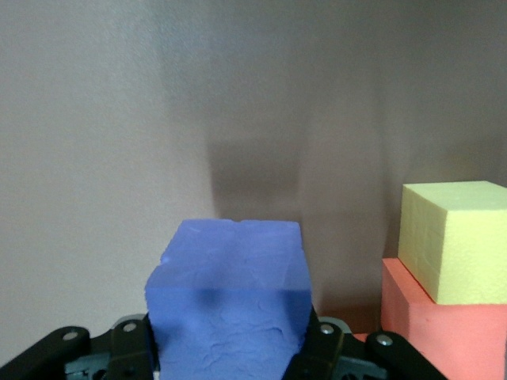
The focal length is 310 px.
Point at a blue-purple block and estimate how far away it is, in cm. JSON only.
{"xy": [230, 288], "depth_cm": 10.5}
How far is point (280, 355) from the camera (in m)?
0.114
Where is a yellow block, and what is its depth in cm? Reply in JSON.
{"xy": [453, 231], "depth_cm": 17.1}
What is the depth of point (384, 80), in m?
0.210
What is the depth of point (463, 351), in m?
0.195
